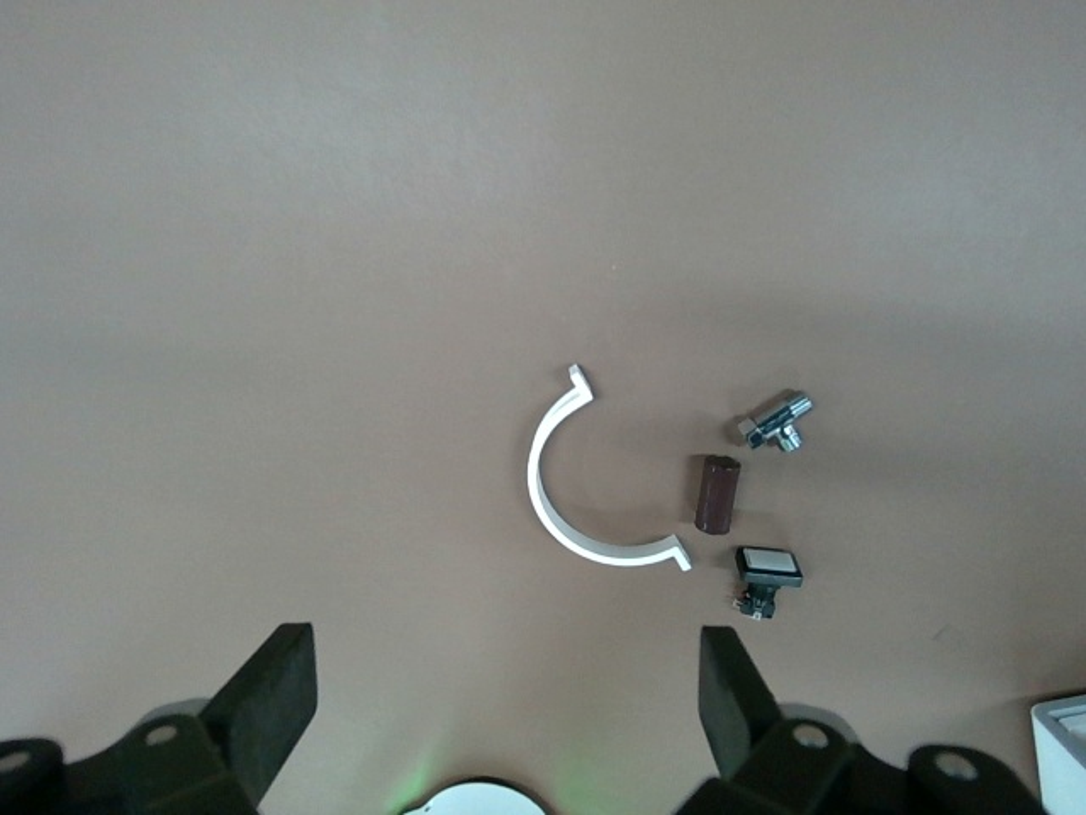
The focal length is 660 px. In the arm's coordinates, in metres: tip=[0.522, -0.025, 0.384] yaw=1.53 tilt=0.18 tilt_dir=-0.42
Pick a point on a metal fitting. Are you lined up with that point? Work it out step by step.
Metal fitting: pixel (774, 423)
Going straight down, the gripper lands at: (567, 369)
Error right in the picture ~ 0.165 m
Error up in the picture ~ -0.041 m
Picture right, in the arm's axes = (cos(yaw), sin(yaw)) = (cos(1.53), sin(1.53)) = (0.041, 0.999)
Picture up, in the arm's axes = (-sin(yaw), cos(yaw)) = (-0.999, 0.041)
Move = error right * picture right + error up * picture up = 0.165 * (0.041, 0.999) + (-0.041) * (-0.999, 0.041) = (0.048, 0.163) m
Goal = tip + move = (0.522, -0.025) + (0.048, 0.163) = (0.570, 0.138) m
Distance to move = sqrt(0.048**2 + 0.163**2) = 0.170 m
Lined up (within 0.02 m)? 0.170 >= 0.02, so no
